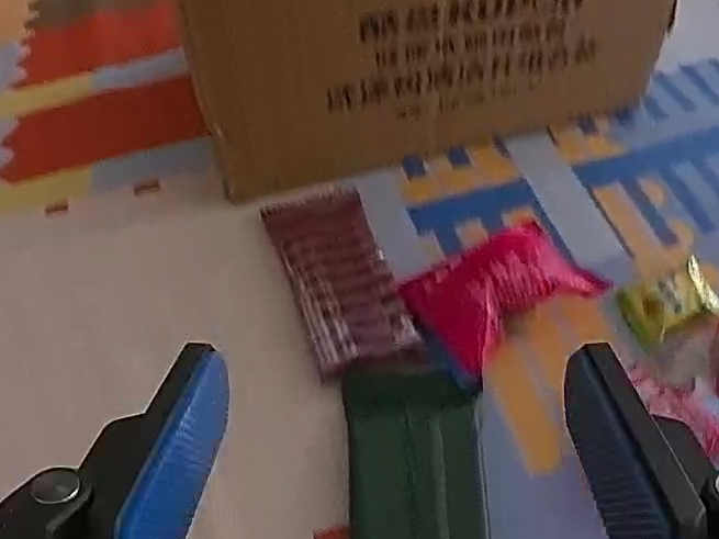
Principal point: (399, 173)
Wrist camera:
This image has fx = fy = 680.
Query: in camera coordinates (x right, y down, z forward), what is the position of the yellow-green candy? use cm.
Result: (11.5, 4.9, 26.5)
